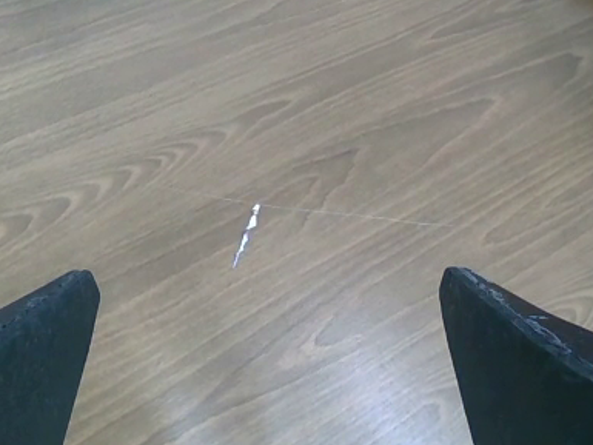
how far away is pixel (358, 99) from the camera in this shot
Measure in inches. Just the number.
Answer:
18.7
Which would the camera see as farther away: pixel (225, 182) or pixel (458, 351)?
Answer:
pixel (225, 182)
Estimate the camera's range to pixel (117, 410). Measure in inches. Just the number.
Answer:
14.1
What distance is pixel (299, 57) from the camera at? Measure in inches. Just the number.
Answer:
18.8
